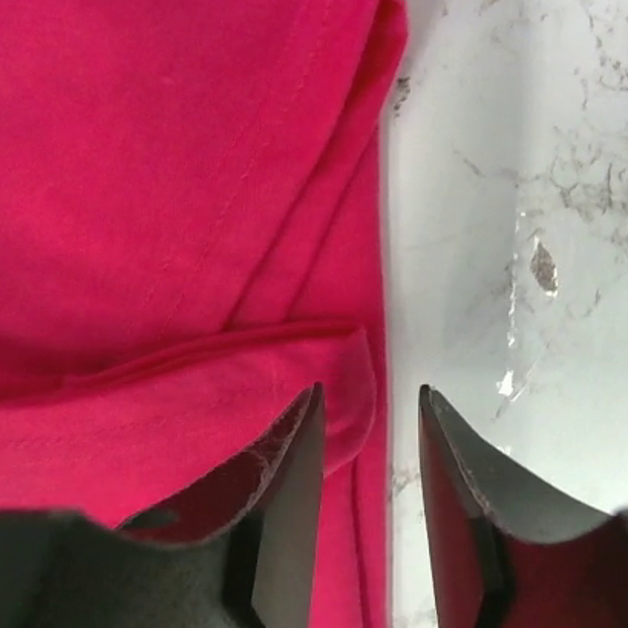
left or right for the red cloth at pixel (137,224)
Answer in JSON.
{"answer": "left"}
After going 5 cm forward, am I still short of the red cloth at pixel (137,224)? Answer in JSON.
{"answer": false}
